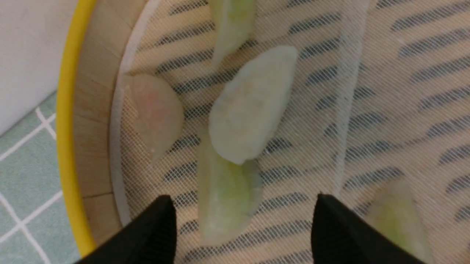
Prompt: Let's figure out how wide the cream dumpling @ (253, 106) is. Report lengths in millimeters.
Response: Probably around 31 mm.

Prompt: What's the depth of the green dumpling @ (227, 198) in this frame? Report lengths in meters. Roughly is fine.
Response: The green dumpling @ (227, 198) sits about 0.16 m away.

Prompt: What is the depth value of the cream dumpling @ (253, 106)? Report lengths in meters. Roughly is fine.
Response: Depth: 0.15 m.

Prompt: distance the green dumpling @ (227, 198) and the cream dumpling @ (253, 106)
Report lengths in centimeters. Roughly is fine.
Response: My estimate is 4 cm.

